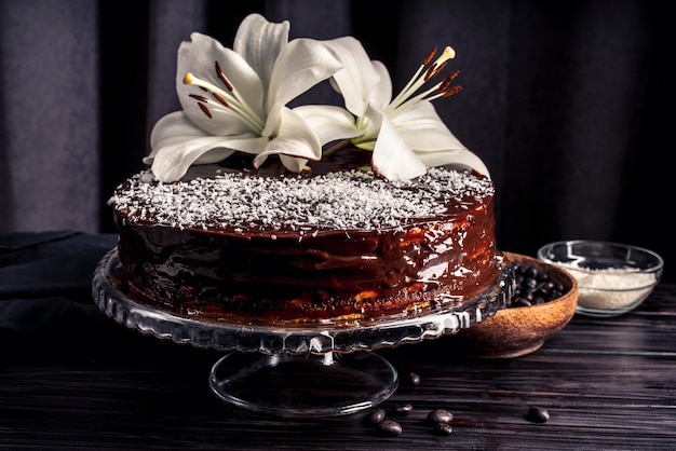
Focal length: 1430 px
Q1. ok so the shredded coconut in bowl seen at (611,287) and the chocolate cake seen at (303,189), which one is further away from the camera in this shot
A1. shredded coconut in bowl

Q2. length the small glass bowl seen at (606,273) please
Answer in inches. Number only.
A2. 4

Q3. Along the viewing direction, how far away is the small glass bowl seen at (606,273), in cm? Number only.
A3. 116

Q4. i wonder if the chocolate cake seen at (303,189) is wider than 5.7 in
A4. Yes.

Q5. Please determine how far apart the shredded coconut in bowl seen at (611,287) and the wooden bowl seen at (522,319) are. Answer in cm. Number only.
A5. 16

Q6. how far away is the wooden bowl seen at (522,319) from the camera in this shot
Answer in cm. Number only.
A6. 102

